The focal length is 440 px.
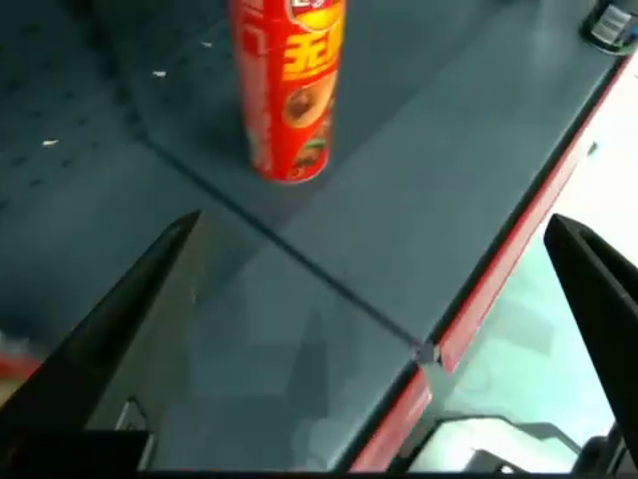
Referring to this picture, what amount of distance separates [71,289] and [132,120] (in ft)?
0.471

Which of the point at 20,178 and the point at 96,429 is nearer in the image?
the point at 96,429

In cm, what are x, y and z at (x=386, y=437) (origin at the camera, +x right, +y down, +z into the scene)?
(4.3, 12.6, 27.2)

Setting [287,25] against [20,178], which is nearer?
[287,25]

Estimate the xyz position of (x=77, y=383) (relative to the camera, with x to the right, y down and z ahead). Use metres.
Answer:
(-0.040, 0.024, 0.075)

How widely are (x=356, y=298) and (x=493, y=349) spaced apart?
3.446ft

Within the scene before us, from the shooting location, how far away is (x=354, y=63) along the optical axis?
44.1 centimetres

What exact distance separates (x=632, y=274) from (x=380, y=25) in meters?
0.448

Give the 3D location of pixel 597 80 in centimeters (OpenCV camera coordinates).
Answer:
(29.8, -17.0, 44.8)

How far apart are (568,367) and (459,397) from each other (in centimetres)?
35.0

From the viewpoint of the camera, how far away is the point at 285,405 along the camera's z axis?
27.7 cm

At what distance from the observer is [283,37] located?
0.799 ft

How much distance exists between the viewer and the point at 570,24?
49.6 centimetres

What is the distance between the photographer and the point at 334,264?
1.074ft

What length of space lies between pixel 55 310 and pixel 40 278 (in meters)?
0.028

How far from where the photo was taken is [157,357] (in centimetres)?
9.4

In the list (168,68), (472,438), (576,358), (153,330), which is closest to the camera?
(153,330)

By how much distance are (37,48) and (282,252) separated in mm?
200

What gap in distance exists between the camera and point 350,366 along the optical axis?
0.290m

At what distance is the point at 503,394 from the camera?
3.780 feet

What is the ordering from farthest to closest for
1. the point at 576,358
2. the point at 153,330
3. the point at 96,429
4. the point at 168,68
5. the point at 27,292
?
1. the point at 576,358
2. the point at 168,68
3. the point at 27,292
4. the point at 153,330
5. the point at 96,429

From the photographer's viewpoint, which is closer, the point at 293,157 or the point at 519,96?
the point at 293,157

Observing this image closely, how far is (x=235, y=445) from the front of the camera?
0.866 feet
